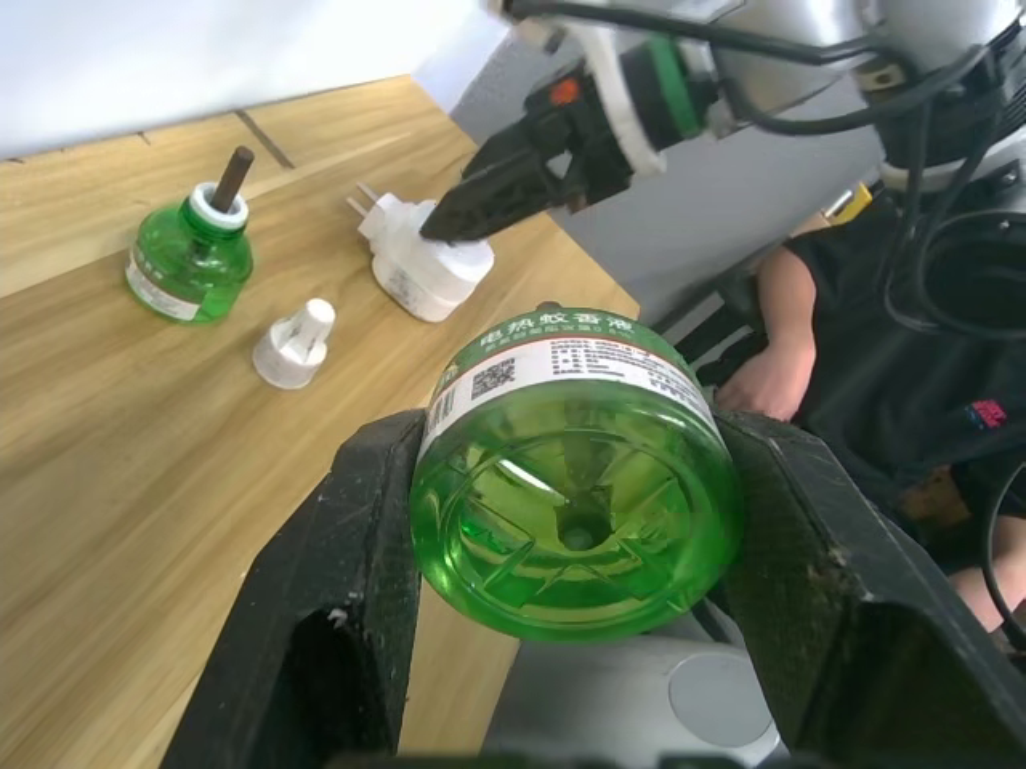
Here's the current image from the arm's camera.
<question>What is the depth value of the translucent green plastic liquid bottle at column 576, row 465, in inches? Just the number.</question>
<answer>3.1</answer>
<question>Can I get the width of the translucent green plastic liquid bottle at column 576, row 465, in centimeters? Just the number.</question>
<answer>4.1</answer>
